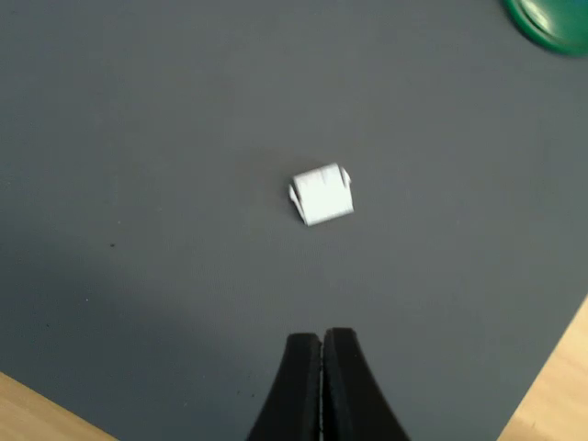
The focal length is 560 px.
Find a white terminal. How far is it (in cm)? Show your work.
Position in the image: (322, 195)
Edge pixels: (294, 203), (349, 185)
Size in pixels = √((349 - 294)² + (203 - 185)²) = 58 px
Real size ≈ 2.9 cm
Distance = focal length · real size / size in pixels = 560 · 2.9 / 58 = 28.0 cm
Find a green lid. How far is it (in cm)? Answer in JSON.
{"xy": [548, 23], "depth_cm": 29.9}
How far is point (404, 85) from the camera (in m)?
0.293
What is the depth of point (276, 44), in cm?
28.4
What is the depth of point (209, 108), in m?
0.281
